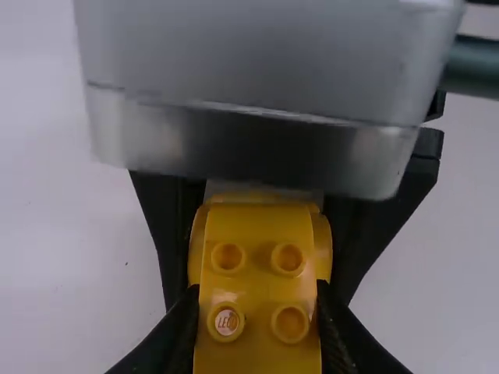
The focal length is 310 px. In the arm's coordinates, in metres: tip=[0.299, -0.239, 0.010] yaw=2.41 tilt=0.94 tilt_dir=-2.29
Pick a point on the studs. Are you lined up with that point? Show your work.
Studs: at (288, 259)
Spot straight below the gripper: (257, 300)
Offset right in the image ≈ 0.008 m
Offset up in the image ≈ 0.009 m
Image right, in the arm's axes = (cos(yaw), sin(yaw)) = (cos(2.41), sin(2.41)) = (-0.744, 0.668)
Image up, in the arm's axes = (-sin(yaw), cos(yaw)) = (-0.668, -0.744)
Move = offset right * image right + offset up * image up = 0.008 * (-0.744, 0.668) + 0.009 * (-0.668, -0.744) = (-0.012, -0.001) m
Goal = tip + move = (0.299, -0.239) + (-0.012, -0.001) = (0.287, -0.240) m
Length of the move = sqrt((-0.012)^2 + (-0.001)^2) = 0.012 m
Lined up (within 0.02 m)? 0.012 < 0.02, so yes
